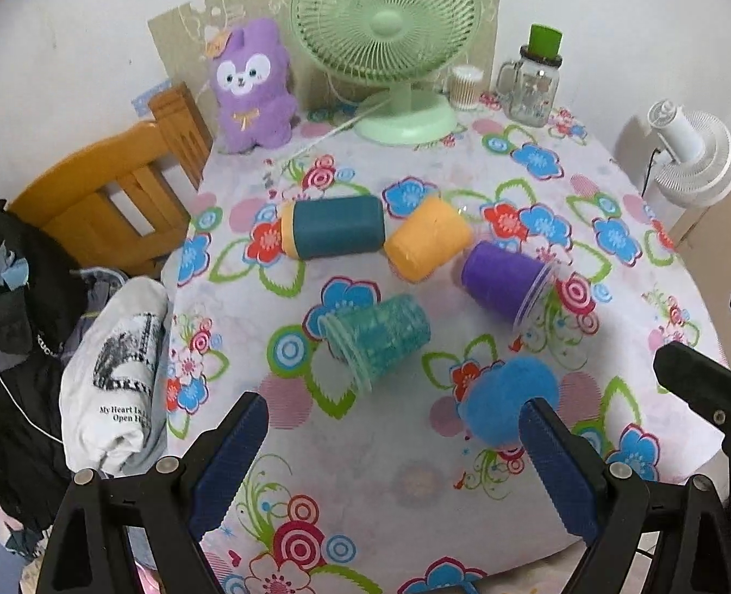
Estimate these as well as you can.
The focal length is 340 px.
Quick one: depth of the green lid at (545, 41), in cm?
34.9 centimetres.

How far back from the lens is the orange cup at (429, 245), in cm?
I'd say 31.7 centimetres.

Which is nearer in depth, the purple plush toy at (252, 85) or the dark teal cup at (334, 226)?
I'd say the dark teal cup.

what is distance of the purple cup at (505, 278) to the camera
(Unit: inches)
The depth is 11.2 inches.

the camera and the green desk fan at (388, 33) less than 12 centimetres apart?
No.

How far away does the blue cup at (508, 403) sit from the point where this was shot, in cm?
Maybe 21.1 centimetres.

